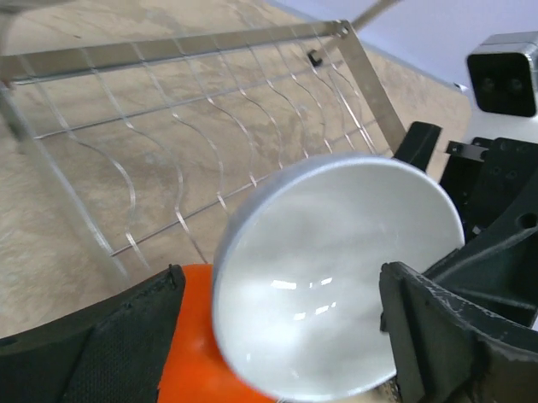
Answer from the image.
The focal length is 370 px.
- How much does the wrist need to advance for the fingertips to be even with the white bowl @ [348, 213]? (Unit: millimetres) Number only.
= 35
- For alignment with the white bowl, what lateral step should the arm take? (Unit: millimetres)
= right: 27
